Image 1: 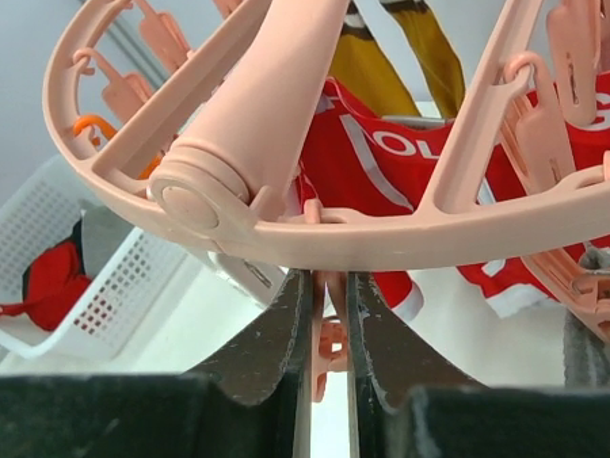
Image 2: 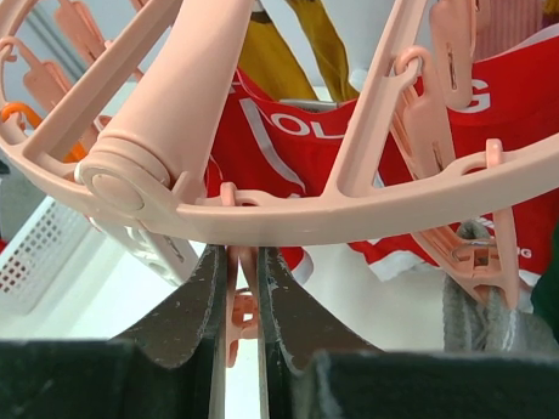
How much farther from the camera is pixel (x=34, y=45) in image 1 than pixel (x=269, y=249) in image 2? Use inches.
27.4 inches
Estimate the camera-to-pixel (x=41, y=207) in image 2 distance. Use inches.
22.6 inches
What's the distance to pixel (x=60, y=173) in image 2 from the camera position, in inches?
5.9 inches
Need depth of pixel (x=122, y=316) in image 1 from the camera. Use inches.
25.3 inches
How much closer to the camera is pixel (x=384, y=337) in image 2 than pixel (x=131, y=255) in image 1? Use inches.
7.0 inches
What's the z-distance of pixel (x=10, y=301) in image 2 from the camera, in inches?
22.6 inches
